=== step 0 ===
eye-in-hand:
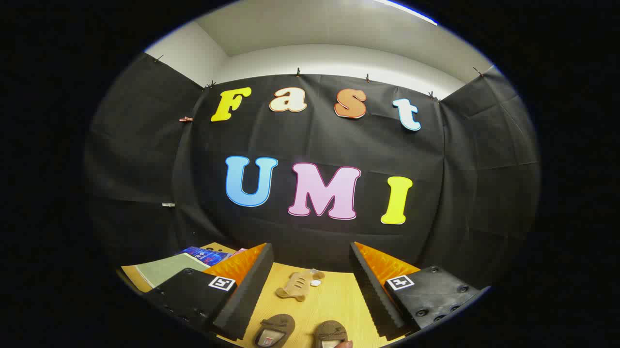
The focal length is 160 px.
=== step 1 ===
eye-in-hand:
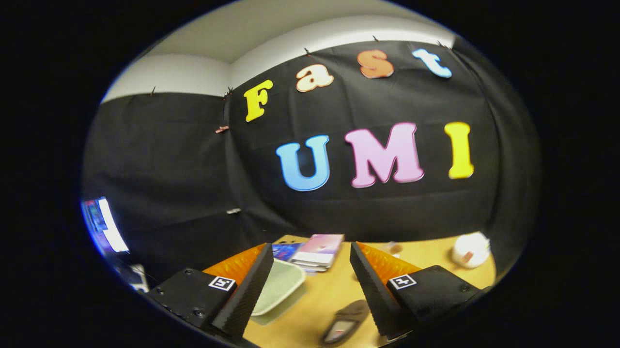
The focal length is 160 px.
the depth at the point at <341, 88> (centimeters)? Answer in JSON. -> {"answer_cm": 73.1}
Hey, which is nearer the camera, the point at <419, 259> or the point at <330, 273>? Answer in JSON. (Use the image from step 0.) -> {"answer": "point at <330, 273>"}
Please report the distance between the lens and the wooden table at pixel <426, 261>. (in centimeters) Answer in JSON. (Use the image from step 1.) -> {"answer_cm": 43.9}
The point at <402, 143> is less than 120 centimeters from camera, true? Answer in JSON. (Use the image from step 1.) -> {"answer": true}
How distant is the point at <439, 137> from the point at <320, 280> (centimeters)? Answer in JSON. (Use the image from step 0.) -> {"answer_cm": 118.9}
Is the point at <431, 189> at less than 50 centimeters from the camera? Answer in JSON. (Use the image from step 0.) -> {"answer": false}
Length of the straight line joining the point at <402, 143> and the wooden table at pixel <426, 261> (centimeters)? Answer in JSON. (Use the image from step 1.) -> {"answer_cm": 62.3}
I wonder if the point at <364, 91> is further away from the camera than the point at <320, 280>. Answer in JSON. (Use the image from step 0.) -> {"answer": true}
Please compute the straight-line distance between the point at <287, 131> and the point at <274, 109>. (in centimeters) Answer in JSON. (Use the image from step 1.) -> {"answer_cm": 22.5}
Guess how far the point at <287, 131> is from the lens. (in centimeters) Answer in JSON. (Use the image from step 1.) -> {"answer_cm": 92.2}
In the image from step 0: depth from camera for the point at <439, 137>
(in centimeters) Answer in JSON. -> {"answer_cm": 77.4}
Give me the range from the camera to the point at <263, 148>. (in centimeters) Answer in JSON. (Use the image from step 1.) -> {"answer_cm": 103.0}
